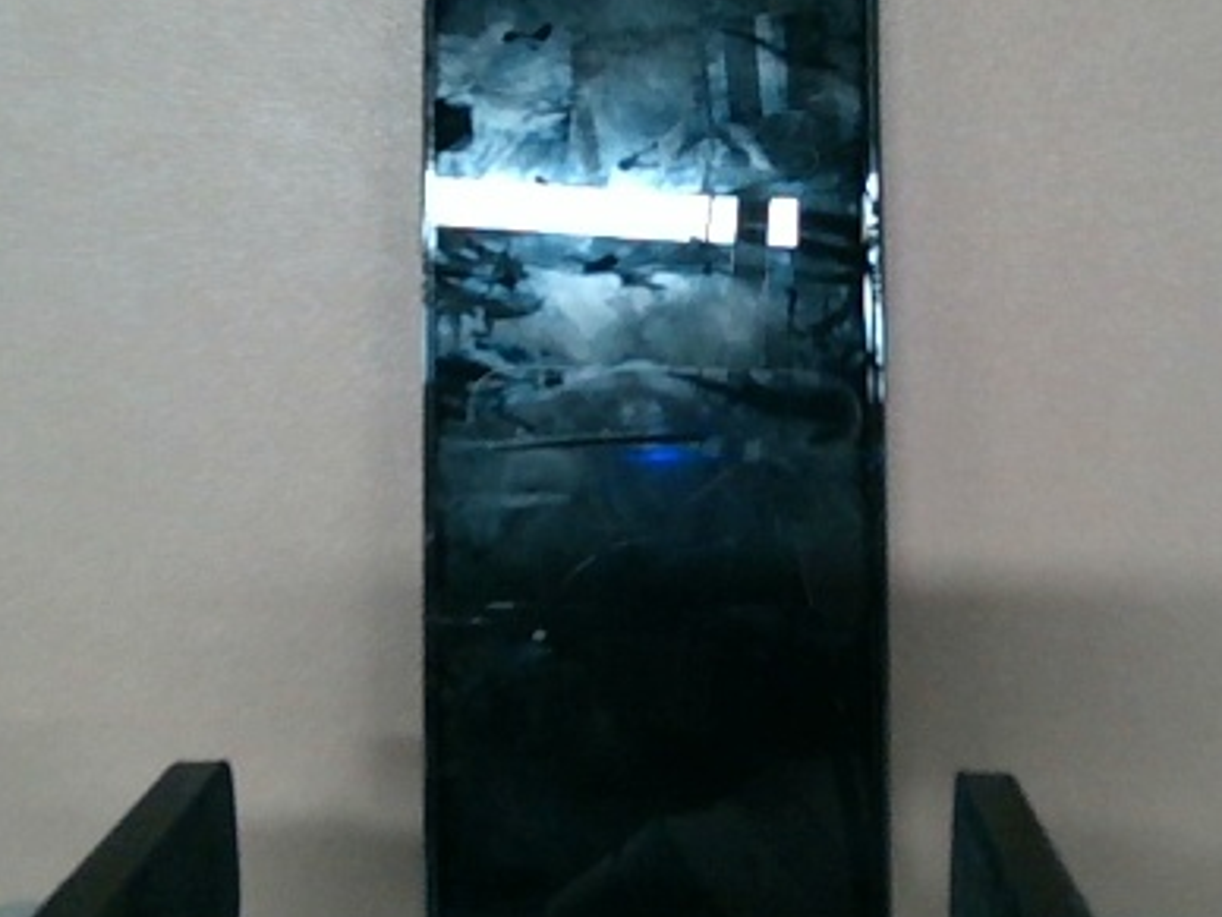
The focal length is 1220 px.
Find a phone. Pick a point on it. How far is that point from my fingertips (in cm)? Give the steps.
Where the fingertips would meet: pixel (604, 801), depth ~ 16.4 cm
Phone: pixel (653, 140), depth ~ 18.4 cm
Ahead = object depth - fingertip depth = 18.4 - 16.4 = 2.0 cm
Right of the fingertips ~ 0.6 cm
Down from the fingertips ~ -9.3 cm
Total distance = sqrt(ahead**2 + right**2 + down**2) = sqrt(2.0**2 + 0.6**2 + (-9.3)**2) = 9.5 cm
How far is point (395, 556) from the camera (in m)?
0.20
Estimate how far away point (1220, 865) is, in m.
0.20
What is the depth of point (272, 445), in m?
0.20
